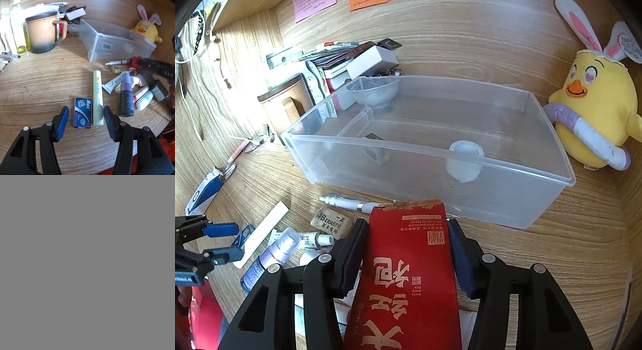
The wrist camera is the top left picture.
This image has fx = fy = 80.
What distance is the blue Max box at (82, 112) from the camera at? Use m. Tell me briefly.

Depth: 0.12 metres.

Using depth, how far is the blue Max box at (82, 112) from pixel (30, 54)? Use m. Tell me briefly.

I get 0.23 metres.

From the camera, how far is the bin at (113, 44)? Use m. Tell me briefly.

Looks like 0.17 metres.

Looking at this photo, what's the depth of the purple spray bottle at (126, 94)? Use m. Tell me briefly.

Depth: 0.13 metres.

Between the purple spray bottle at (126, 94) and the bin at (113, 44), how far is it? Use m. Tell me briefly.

roughly 0.12 metres

